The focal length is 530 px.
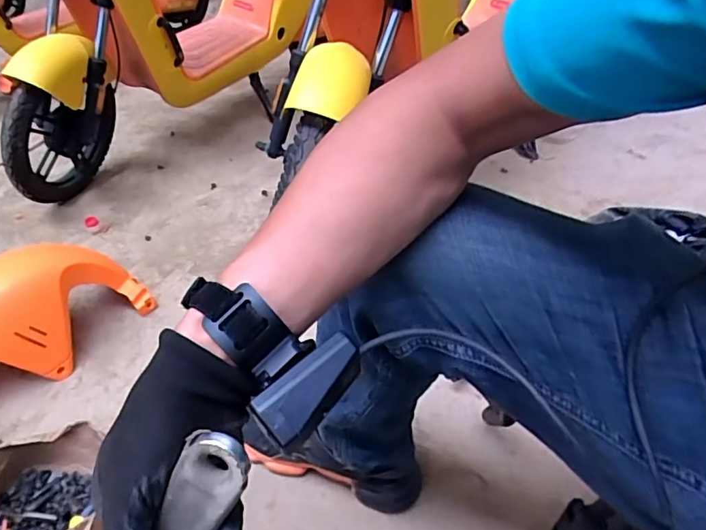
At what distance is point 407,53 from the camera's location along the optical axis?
1004 mm

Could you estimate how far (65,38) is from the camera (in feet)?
3.58

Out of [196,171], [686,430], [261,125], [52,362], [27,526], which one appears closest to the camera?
[686,430]

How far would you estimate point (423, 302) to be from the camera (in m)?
0.38

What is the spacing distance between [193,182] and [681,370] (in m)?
1.23

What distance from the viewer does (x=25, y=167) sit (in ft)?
3.73

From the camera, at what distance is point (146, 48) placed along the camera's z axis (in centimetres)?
120.1

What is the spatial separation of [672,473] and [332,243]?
26.6 cm

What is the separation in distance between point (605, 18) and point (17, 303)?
2.862 feet

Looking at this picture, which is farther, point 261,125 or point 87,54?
point 261,125

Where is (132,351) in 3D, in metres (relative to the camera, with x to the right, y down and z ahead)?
(-0.393, 0.155, 0.894)

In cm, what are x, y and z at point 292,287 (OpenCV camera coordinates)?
(-3.6, 1.3, 30.5)

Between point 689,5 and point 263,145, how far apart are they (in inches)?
34.98

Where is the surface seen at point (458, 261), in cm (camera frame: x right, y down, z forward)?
(6.6, -0.3, 36.4)

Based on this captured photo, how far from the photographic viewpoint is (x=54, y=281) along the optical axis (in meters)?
0.85

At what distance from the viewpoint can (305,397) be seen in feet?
0.96

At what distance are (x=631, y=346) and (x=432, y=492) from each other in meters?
0.44

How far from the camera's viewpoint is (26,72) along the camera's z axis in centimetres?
104.1

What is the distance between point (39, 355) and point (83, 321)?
0.15 metres

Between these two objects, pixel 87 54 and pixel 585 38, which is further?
pixel 87 54

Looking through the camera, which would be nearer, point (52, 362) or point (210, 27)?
point (52, 362)

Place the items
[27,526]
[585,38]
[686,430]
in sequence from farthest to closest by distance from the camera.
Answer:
[27,526], [686,430], [585,38]

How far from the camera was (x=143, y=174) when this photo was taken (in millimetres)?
1444
